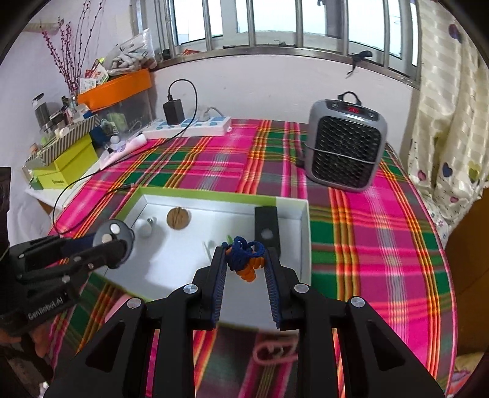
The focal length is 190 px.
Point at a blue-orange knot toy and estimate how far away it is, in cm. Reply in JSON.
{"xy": [243, 260], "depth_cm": 11.4}
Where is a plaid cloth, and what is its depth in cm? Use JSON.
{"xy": [377, 249], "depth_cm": 19.3}
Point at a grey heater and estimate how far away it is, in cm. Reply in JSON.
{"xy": [345, 141], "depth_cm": 21.5}
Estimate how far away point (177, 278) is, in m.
0.19
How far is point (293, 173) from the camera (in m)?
0.31
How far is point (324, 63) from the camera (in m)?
0.39
